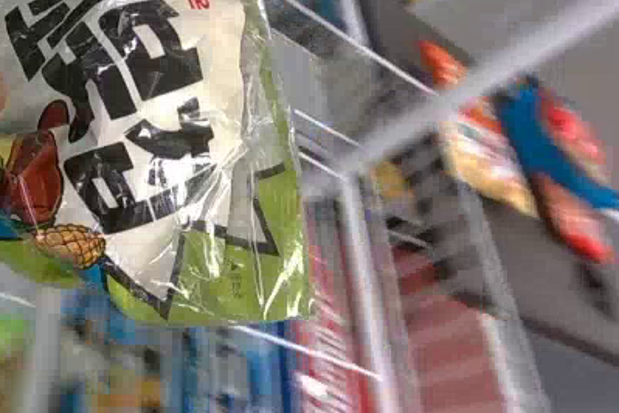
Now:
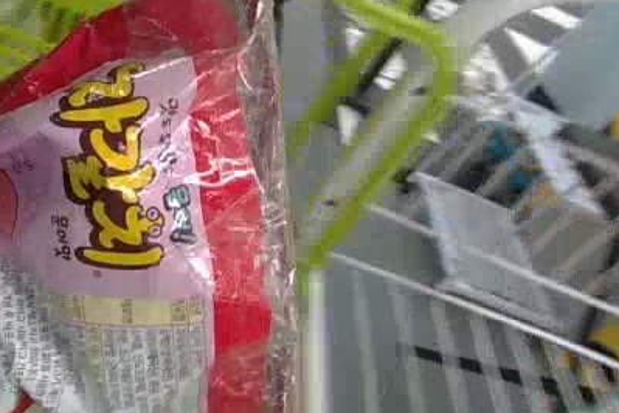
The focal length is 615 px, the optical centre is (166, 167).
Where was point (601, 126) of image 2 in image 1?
out of view
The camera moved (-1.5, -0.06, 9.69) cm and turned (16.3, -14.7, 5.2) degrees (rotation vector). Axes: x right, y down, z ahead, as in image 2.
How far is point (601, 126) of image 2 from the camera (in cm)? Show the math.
Match in image 1: out of view, so can't triangulate
Depth: about 203.1 cm
